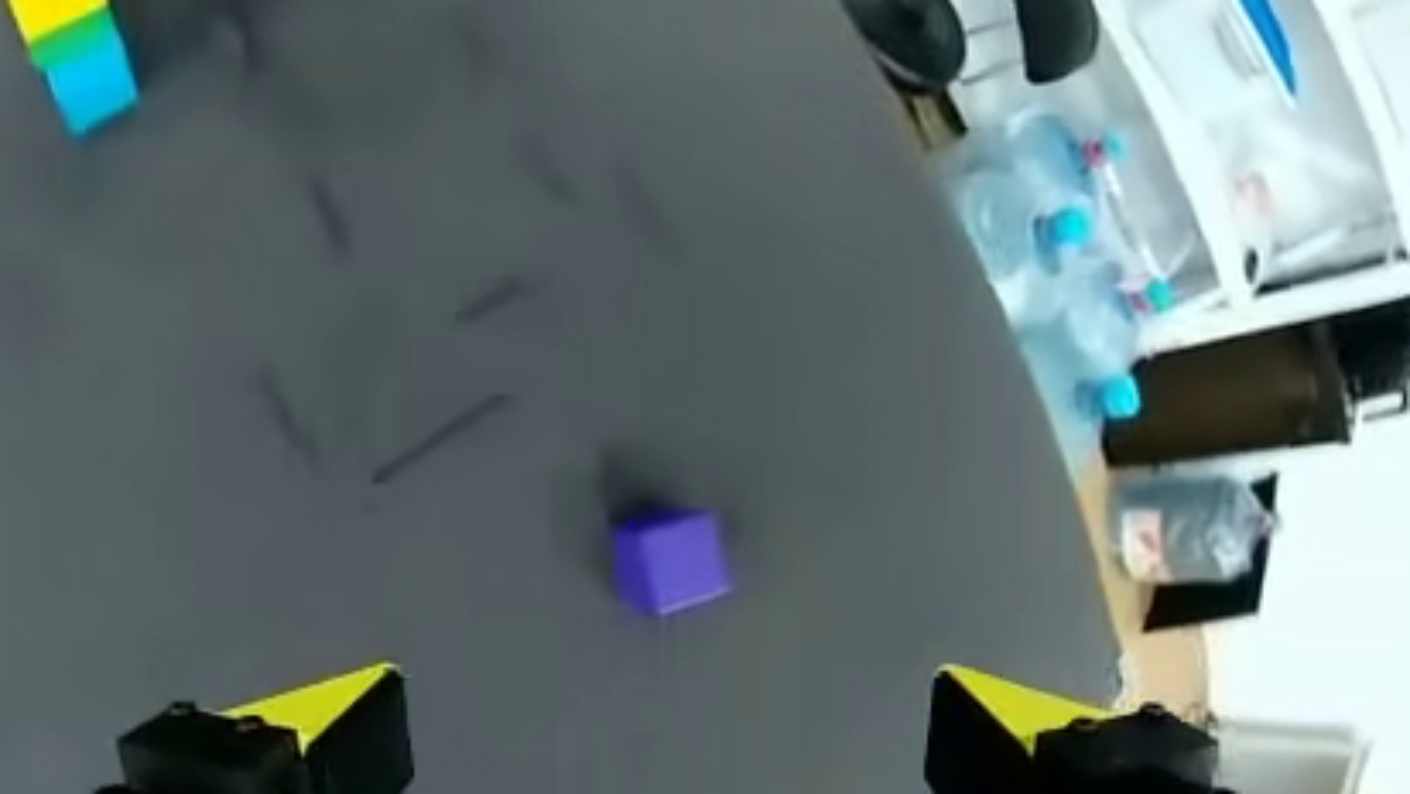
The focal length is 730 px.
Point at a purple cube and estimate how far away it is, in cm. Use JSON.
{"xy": [669, 566], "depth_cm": 23.8}
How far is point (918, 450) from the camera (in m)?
0.340
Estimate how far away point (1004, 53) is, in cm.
104.4
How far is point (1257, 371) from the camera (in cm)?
123.3
